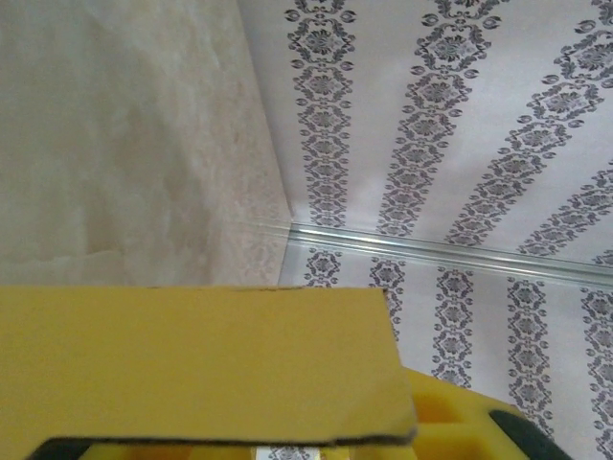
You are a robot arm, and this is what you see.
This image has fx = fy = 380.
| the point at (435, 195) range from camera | 0.616 metres. |
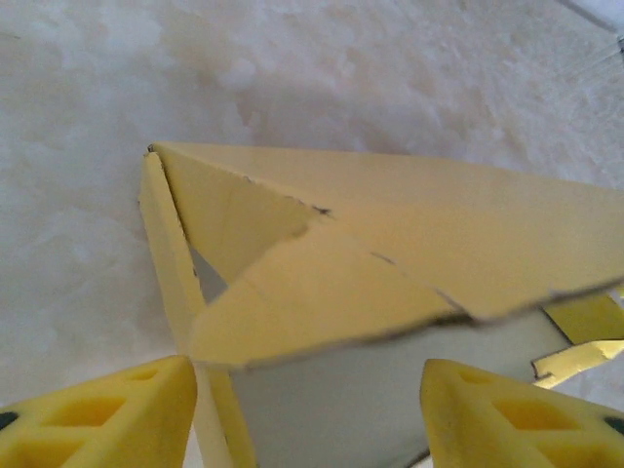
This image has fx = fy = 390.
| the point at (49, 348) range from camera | 0.142 metres. |
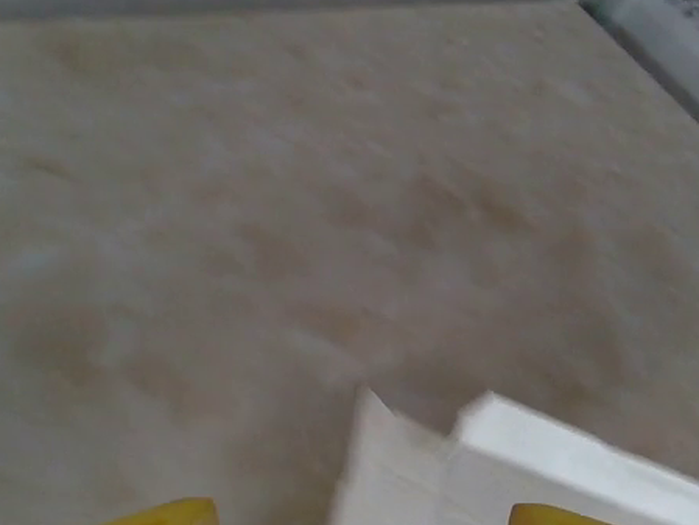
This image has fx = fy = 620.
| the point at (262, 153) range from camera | 0.371 metres. |
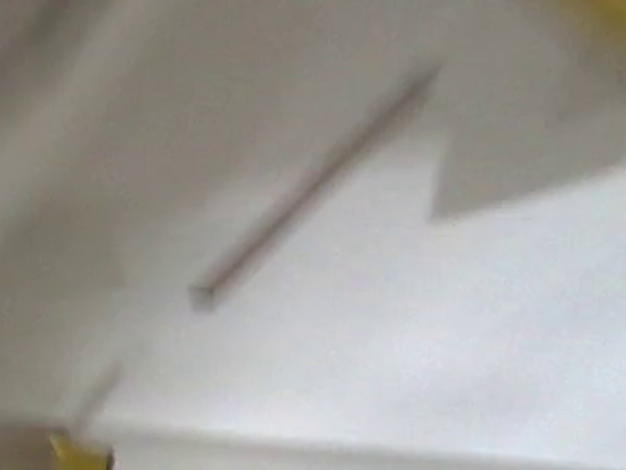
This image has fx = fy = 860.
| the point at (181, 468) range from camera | 0.170 metres. |
